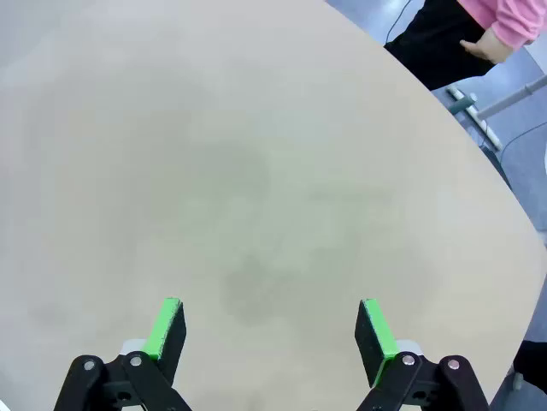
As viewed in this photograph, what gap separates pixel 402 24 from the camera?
1.53 m

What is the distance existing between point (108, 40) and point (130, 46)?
30 mm

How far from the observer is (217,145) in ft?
0.88

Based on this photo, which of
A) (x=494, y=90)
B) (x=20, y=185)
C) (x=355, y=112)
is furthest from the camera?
(x=494, y=90)

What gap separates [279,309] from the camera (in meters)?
0.26

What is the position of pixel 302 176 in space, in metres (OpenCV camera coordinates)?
(0.025, -0.032, 0.280)

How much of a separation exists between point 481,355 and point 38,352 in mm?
491

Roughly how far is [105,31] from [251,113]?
7.69 inches

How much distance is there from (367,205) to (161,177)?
192mm

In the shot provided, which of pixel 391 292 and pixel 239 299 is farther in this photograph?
pixel 391 292

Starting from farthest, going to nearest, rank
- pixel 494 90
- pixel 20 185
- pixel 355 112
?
pixel 494 90, pixel 355 112, pixel 20 185

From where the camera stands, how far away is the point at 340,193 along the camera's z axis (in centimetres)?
28.6

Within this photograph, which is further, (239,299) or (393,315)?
(393,315)

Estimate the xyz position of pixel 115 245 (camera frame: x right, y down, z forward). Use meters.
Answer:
(-0.134, 0.027, 0.236)

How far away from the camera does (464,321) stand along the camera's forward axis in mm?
298

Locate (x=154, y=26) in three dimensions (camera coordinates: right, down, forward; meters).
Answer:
(-0.130, -0.200, 0.273)

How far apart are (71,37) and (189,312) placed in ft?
1.05

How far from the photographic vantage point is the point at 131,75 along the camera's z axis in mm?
260

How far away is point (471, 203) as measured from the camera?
324 millimetres

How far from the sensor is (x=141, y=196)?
0.25 meters

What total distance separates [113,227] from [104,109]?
113mm

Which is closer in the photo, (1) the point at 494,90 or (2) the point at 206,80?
(2) the point at 206,80

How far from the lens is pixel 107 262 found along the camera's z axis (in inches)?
9.14
